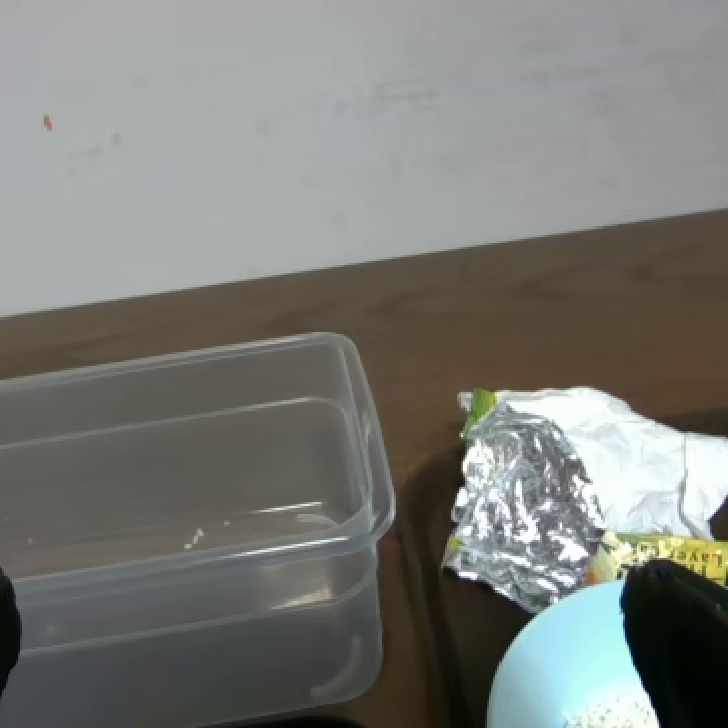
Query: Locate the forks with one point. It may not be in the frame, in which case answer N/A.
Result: N/A
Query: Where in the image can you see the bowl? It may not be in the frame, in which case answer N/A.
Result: [615, 668]
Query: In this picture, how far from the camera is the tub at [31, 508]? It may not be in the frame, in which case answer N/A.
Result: 34.4 cm or so.
